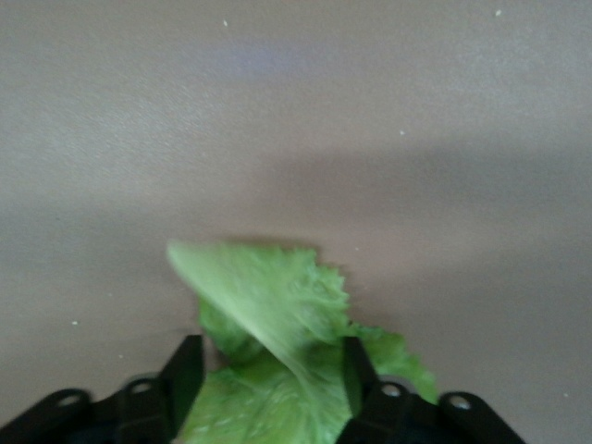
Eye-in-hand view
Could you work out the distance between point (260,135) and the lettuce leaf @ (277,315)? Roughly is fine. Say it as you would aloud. Three inches
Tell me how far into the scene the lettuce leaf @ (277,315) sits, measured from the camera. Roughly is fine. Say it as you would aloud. Five inches
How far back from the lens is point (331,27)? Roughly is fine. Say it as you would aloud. Five inches
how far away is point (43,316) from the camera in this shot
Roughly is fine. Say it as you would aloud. Six inches
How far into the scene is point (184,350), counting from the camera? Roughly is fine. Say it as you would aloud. Six inches
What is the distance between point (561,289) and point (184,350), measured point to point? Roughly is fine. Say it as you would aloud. Six inches
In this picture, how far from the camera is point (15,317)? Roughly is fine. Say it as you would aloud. Six inches
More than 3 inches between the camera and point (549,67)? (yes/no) Yes
